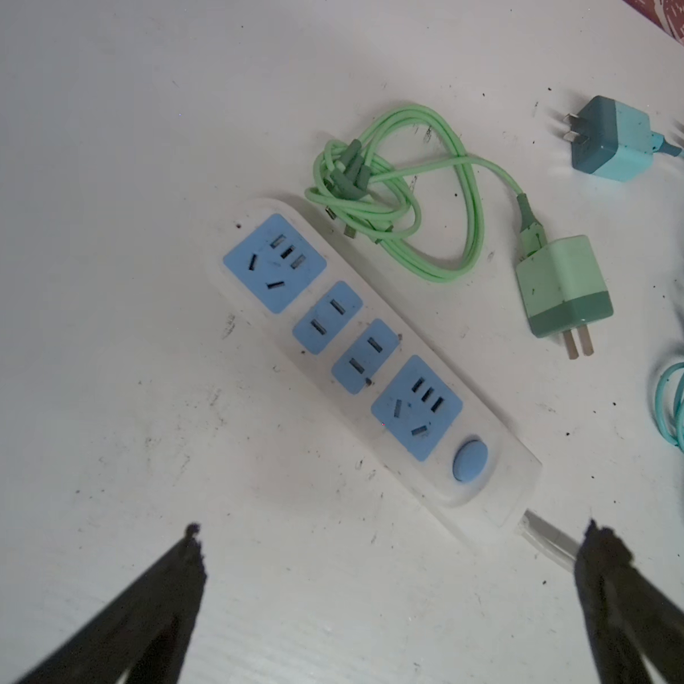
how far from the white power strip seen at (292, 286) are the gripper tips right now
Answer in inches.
Around 4.5 inches to the white power strip.
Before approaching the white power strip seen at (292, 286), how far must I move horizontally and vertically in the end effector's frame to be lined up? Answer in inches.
Move 1.6 inches to the left and 1.1 inches up.
